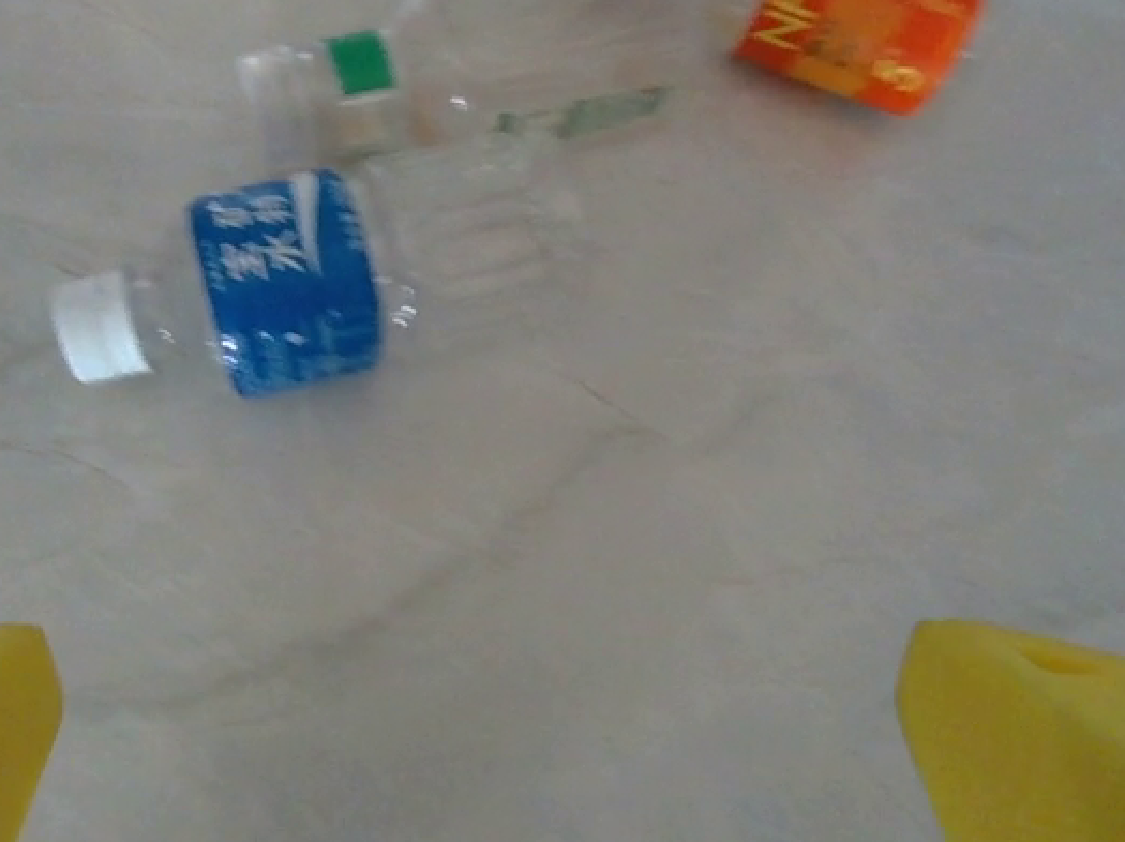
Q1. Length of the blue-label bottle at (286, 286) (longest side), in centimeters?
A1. 15.6 centimeters

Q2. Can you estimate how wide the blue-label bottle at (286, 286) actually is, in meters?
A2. 0.061 meters

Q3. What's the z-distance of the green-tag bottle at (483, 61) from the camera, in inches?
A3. 11.1 inches

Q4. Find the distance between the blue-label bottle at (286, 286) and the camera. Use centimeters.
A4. 23.1 centimeters

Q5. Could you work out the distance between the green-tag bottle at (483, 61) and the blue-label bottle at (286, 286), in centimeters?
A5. 10.9 centimeters

